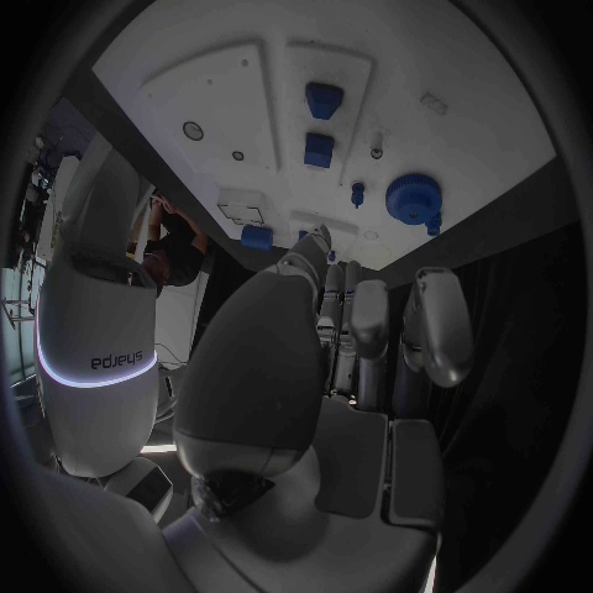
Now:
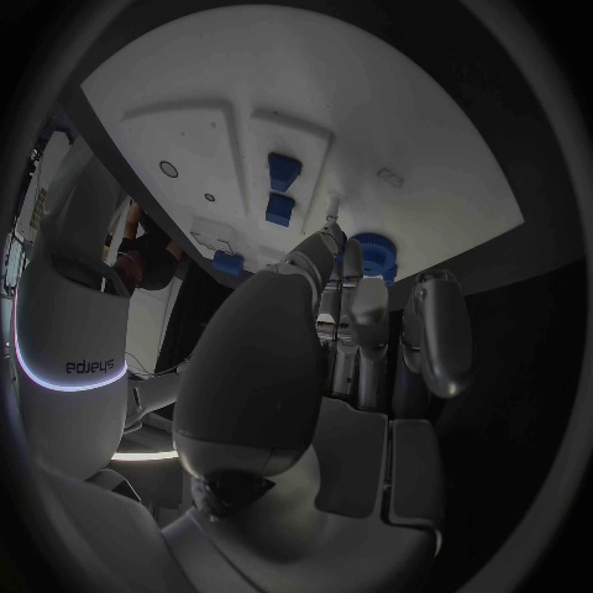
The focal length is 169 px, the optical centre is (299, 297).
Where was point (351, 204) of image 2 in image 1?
[394, 139]
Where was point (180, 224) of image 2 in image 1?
[205, 202]
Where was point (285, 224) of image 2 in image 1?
[326, 166]
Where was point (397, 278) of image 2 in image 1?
[441, 228]
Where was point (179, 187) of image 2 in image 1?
[204, 150]
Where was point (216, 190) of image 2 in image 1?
[245, 145]
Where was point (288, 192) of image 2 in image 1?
[327, 129]
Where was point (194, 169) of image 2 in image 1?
[221, 123]
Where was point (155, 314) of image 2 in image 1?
[184, 309]
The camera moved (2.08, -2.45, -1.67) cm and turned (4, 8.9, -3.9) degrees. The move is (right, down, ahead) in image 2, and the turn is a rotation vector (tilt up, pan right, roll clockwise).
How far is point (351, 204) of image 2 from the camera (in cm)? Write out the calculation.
Match in image 1: (394, 139)
Lens distortion: too large to triangulate
Estimated depth ≈ 13.5 cm
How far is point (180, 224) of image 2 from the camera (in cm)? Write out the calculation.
Match in image 1: (205, 202)
Lens distortion: too large to triangulate
Estimated depth ≈ 26.1 cm
